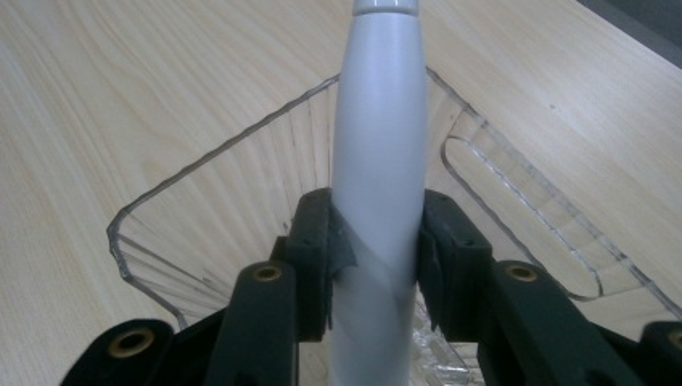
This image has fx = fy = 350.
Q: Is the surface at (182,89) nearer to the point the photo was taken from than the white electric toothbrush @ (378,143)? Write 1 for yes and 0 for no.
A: 0
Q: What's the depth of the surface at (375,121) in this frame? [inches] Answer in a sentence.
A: The estimated depth of the surface at (375,121) from the camera is 3.3 inches.
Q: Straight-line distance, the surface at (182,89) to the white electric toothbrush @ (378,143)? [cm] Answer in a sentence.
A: Taking depth into account, the surface at (182,89) and the white electric toothbrush @ (378,143) are 19.8 centimetres apart.
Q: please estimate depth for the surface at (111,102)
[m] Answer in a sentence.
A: The surface at (111,102) appears at a camera distance of 0.227 metres.
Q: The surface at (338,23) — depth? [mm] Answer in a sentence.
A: From the lens, the surface at (338,23) is about 269 millimetres away.
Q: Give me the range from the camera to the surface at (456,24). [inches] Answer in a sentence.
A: The distance between the lens and the surface at (456,24) is 10.8 inches.
